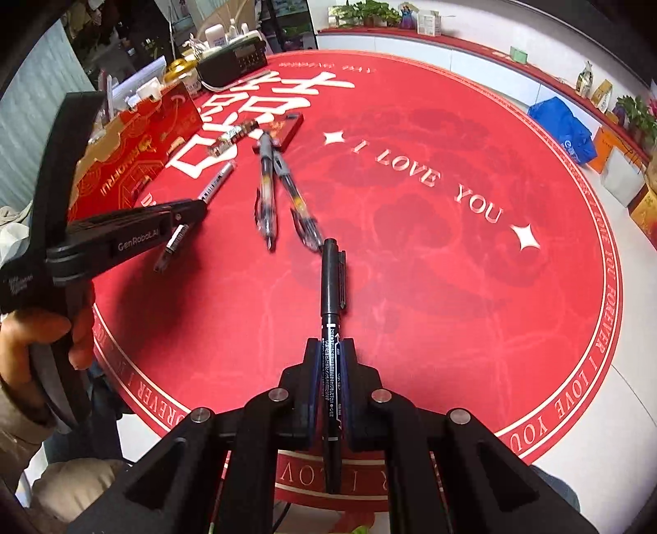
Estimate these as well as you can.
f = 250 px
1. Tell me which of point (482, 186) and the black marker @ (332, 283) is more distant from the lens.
It would be point (482, 186).
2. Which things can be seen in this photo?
The photo shows a round red table, several pens, a red box, black gripper parts, a person's hand, a blue plastic bag and potted plants.
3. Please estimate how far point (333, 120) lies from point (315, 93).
Estimated: 10.1 cm.
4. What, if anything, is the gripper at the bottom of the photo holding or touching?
The gripper is holding a black marker between its two jaws.
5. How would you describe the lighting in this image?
Bright and fairly even
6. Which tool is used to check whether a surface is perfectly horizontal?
A spirit level
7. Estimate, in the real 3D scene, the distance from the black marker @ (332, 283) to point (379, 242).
Best guess: 4.9 cm.
